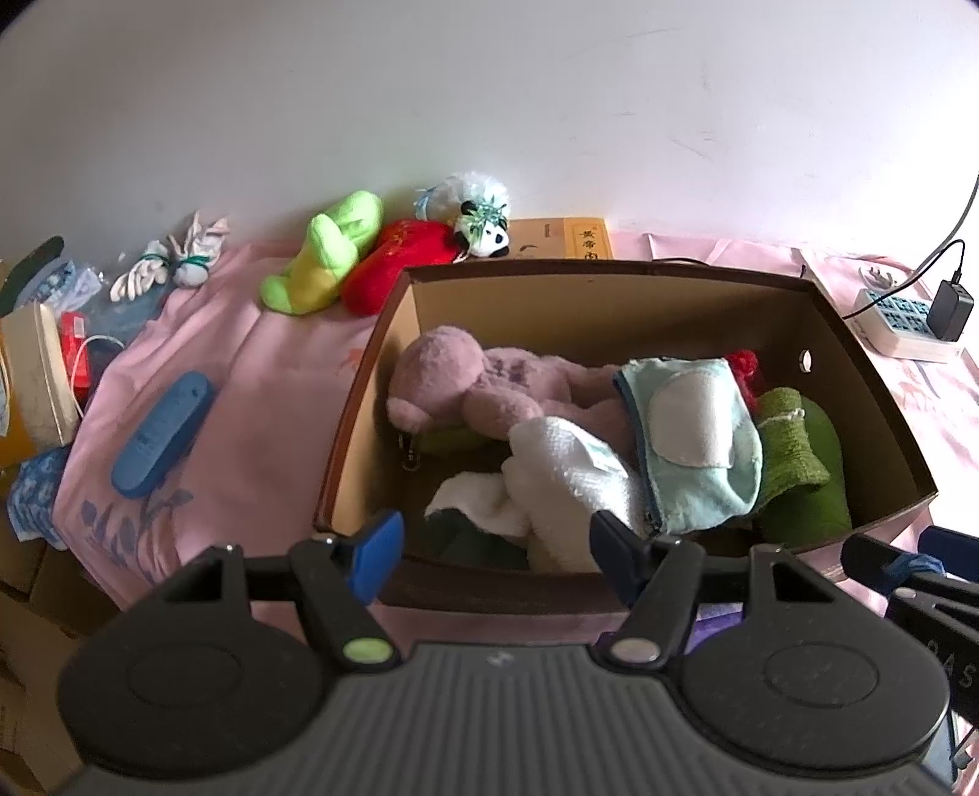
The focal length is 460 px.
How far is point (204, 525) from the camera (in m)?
0.30
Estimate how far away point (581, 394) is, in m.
0.27
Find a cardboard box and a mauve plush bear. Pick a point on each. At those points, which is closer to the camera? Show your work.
Cardboard box: at (593, 313), depth: about 32.7 cm
Mauve plush bear: at (446, 382), depth: about 24.8 cm
Depths: 24.8 < 32.7
Closer to the camera: mauve plush bear
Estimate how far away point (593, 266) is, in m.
0.30
